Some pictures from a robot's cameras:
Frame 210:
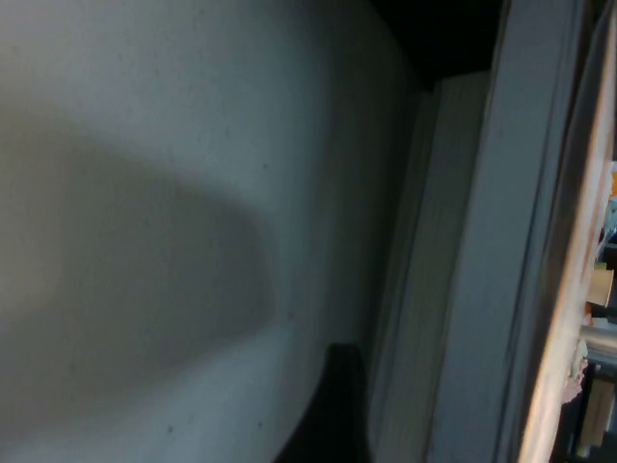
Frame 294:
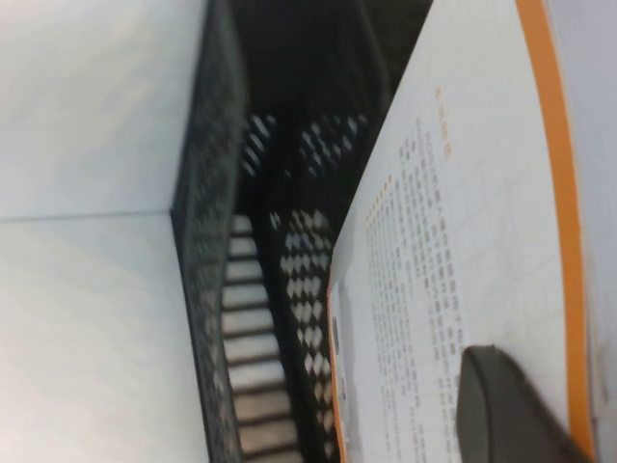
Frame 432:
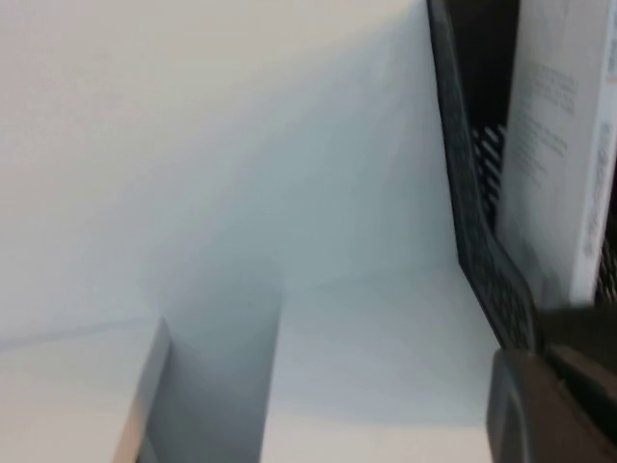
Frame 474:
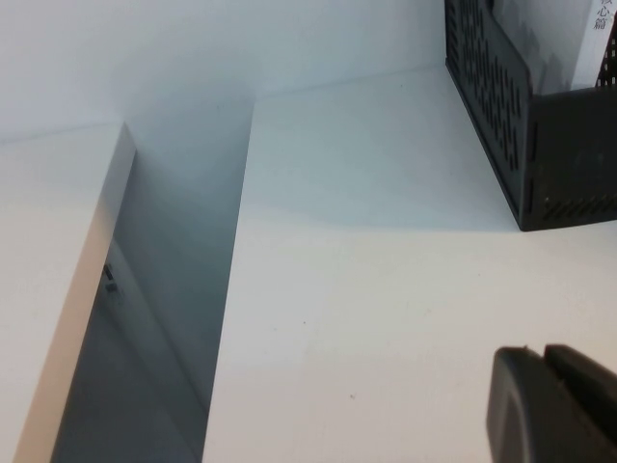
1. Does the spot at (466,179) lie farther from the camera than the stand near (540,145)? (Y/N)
Y
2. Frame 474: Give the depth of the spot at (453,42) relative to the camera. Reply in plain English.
20.3 in from the camera.
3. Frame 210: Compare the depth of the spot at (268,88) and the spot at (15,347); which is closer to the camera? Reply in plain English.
The spot at (15,347) is in front.
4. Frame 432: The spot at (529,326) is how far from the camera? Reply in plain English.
Approximately 14.3 in.
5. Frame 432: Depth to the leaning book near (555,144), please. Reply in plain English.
About 14.9 in from the camera.
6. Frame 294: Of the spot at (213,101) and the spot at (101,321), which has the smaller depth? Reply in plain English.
The spot at (213,101), it seems.
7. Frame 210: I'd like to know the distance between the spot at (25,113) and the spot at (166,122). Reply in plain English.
That's roughly 1.2 in.
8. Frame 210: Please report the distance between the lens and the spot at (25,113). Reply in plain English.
Roughly 3.7 in.
